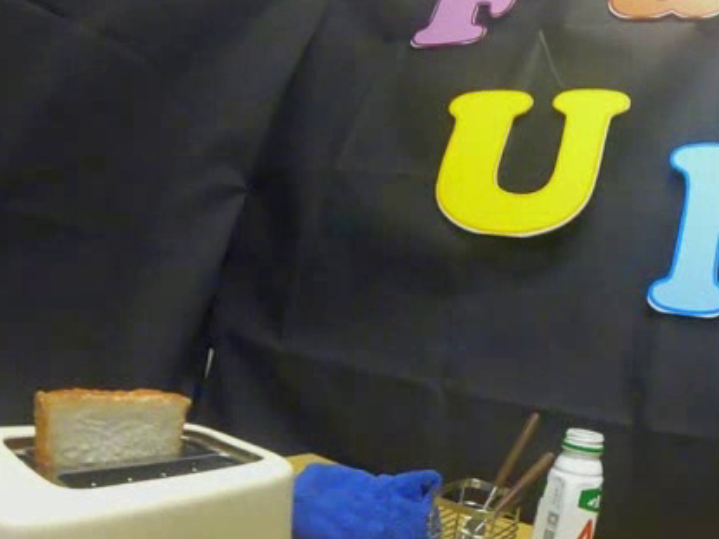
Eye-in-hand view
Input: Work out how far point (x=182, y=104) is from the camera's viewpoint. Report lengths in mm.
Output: 1096 millimeters
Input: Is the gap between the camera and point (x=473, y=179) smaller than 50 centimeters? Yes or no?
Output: no
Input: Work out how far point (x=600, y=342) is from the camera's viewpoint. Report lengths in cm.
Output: 72.4 centimeters
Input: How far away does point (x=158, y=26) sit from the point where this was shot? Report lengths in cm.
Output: 100.5 centimeters
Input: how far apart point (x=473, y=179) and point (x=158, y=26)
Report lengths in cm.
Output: 75.3 centimeters
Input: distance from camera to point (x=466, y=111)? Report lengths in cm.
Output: 98.5 centimeters
